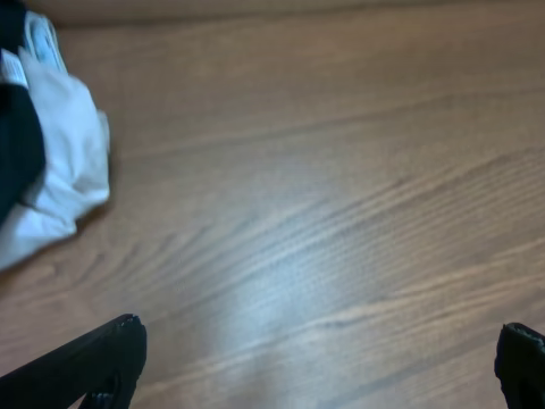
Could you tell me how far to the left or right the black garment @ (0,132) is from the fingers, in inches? Around 9.1 inches to the left.
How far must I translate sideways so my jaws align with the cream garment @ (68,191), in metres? Should be 0.197 metres to the left.
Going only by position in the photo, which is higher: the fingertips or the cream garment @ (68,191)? In the photo, the cream garment @ (68,191) appears higher than the fingertips.
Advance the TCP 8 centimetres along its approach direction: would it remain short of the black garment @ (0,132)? yes
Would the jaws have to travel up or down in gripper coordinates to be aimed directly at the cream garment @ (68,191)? You'd move down.
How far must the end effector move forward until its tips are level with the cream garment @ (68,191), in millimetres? Estimated 188 millimetres.
